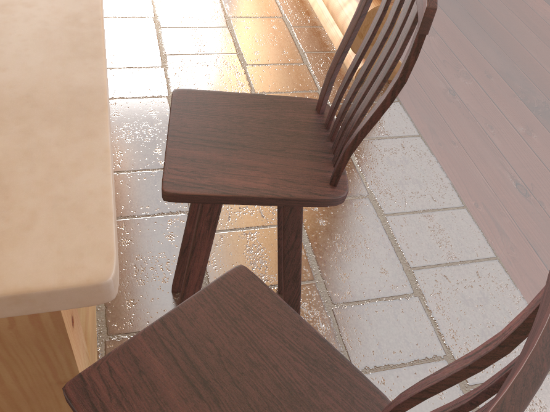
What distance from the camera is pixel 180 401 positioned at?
865mm

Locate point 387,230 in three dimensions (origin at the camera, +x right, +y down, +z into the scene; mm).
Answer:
(487, 104, 2366)

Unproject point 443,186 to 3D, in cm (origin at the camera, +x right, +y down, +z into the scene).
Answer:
(80, -9, 261)

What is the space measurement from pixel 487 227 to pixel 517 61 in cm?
163

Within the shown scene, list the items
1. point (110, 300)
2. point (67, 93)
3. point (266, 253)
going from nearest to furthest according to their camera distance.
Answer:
1. point (110, 300)
2. point (67, 93)
3. point (266, 253)

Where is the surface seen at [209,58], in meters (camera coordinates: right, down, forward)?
(-0.37, -0.84, 3.13)

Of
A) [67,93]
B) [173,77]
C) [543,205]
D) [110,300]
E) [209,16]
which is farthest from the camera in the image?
[209,16]

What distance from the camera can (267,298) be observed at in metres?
1.02

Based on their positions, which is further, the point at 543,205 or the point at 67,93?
the point at 543,205

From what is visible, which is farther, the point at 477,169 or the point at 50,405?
the point at 477,169

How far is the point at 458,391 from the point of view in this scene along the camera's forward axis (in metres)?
1.88

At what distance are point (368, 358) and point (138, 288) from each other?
0.87 meters

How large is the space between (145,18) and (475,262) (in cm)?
238

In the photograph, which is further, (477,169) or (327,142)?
(477,169)

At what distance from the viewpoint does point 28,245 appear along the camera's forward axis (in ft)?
1.80

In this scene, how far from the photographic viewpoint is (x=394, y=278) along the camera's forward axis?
2.19 metres

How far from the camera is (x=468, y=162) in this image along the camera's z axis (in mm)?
2757

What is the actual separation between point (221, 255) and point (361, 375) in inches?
50.4

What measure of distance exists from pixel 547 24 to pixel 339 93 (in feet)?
11.1

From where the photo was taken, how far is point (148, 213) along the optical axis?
227 centimetres

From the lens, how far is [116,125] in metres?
2.62

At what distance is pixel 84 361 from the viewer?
143 centimetres

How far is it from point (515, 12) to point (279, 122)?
3.42m
